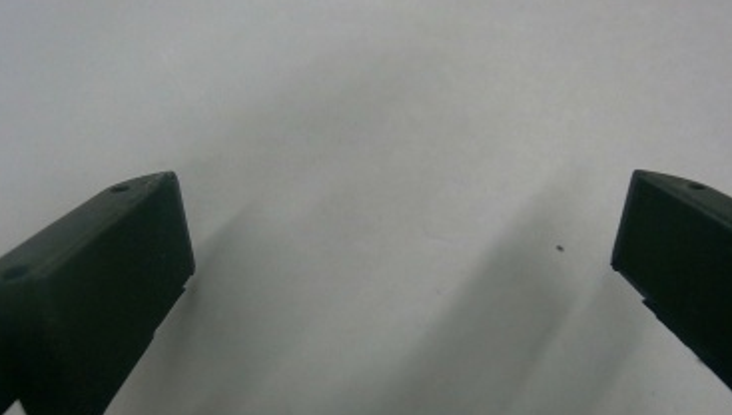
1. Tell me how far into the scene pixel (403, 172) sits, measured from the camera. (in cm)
I'd say 11.1cm.
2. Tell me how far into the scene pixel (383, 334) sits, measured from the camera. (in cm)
I'd say 9.8cm.
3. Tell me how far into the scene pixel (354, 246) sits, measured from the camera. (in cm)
I'd say 10.4cm.
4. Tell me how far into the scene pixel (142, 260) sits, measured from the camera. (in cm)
I'd say 7.0cm.
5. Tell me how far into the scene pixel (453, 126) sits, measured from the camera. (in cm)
I'd say 11.7cm.
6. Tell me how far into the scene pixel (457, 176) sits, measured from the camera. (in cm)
I'd say 11.2cm.
